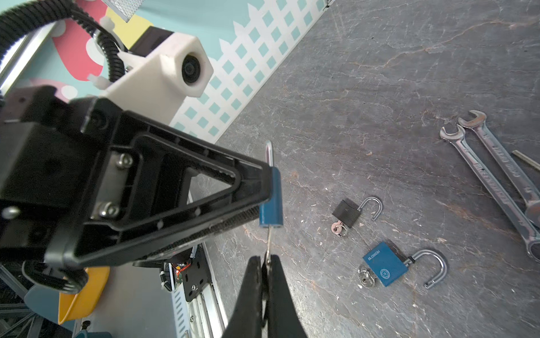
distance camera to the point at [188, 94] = 139mm
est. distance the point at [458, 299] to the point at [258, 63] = 661mm
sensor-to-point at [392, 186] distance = 291mm
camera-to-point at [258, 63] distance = 624mm
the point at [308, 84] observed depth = 478mm
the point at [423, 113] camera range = 306mm
